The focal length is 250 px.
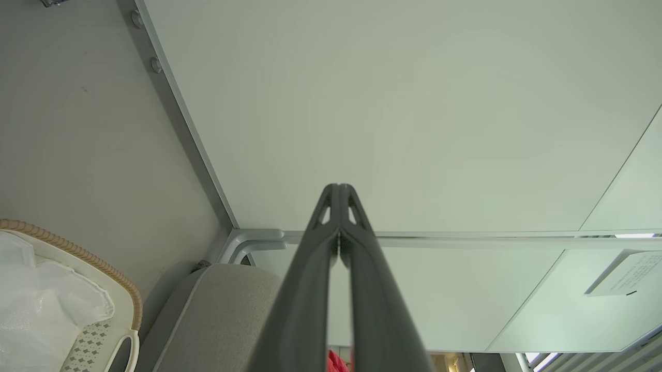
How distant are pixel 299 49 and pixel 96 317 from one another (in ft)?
2.028

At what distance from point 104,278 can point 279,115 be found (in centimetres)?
48.7

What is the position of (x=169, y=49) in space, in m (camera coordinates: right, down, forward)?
(-0.374, -0.344, 0.571)

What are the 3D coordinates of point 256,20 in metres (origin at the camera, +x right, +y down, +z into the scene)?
(-0.157, -0.373, 0.525)

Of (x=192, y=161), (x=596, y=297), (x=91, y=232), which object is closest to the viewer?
(x=91, y=232)

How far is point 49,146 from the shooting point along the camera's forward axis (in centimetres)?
37.4

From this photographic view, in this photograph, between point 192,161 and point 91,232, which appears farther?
point 192,161

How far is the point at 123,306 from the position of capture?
0.382 metres

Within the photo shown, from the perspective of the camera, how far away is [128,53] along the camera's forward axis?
0.515 metres

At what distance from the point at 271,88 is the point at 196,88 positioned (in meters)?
0.192

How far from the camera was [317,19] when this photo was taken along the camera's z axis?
0.517 m

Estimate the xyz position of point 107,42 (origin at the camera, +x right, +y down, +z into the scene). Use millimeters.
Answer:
(-436, -304, 467)

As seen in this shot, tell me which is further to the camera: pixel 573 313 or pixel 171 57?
pixel 573 313

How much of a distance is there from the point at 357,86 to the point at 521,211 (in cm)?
62.4

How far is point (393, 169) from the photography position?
726mm

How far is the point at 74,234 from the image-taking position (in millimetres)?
412

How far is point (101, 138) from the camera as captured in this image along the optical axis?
18.25 inches

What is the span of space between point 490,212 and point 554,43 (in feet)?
1.519

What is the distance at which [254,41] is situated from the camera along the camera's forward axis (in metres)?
0.550

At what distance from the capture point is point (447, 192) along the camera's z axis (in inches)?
29.55

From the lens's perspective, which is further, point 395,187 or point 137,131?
point 395,187

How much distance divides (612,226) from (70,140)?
1388mm

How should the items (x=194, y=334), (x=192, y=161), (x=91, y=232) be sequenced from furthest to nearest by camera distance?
(x=192, y=161) → (x=194, y=334) → (x=91, y=232)
